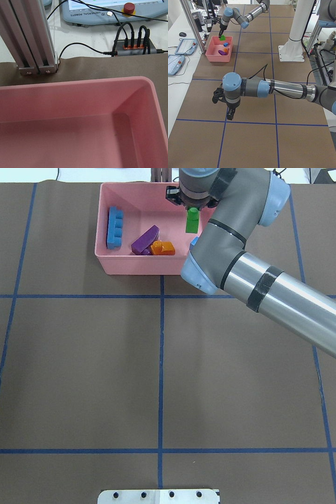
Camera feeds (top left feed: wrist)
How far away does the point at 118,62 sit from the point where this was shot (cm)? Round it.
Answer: Roughly 36 cm from the viewpoint.
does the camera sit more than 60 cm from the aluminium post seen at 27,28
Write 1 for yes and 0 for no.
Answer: 0
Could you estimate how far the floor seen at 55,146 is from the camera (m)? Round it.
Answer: Depth: 0.29 m.
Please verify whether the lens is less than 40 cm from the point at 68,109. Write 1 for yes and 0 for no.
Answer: 1
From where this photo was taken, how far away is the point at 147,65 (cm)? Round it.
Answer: Roughly 36 cm from the viewpoint.
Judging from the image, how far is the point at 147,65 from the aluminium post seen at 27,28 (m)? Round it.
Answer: Somewhere around 0.22 m.
